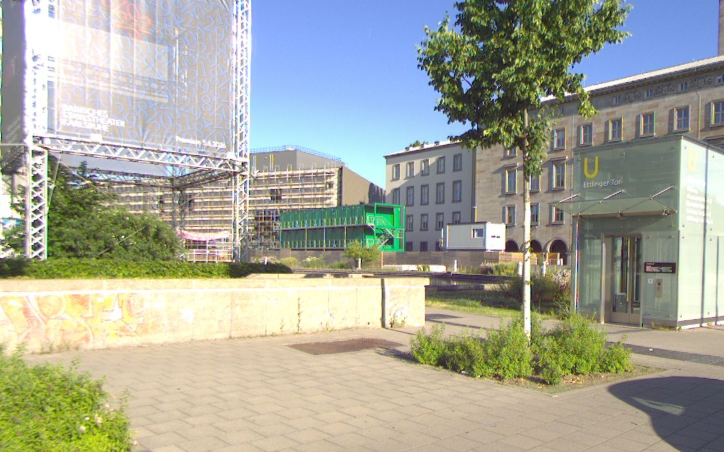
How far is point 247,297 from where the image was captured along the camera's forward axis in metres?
9.78

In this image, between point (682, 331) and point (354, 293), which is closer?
point (354, 293)

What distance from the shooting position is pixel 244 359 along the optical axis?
303 inches

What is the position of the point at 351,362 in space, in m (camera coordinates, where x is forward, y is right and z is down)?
(7.65, -0.13, 1.69)

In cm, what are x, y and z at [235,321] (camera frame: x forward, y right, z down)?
(967, -199, 147)

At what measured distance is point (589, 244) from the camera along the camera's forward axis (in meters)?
14.5

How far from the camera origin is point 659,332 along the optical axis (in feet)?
38.0

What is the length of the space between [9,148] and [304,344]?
11.5 metres

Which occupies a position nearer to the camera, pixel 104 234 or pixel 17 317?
pixel 17 317

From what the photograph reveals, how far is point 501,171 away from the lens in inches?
2940

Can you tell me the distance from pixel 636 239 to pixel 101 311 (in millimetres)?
11638

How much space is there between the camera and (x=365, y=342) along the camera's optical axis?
925 cm

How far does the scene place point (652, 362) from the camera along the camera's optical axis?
8.12m

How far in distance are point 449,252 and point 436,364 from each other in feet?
186

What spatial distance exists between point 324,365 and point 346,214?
72614mm

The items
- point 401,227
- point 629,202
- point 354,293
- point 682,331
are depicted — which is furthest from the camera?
point 401,227

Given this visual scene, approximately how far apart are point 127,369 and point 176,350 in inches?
56.7

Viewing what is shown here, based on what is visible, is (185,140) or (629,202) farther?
(185,140)

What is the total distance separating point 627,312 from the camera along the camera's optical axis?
14.0m

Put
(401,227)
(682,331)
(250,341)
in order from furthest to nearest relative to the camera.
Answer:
(401,227) > (682,331) > (250,341)

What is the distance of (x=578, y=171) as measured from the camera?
1484 cm

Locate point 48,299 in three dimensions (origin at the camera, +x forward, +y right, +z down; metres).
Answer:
(8.17, -4.06, 0.93)

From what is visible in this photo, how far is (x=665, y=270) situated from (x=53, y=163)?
15.0 meters
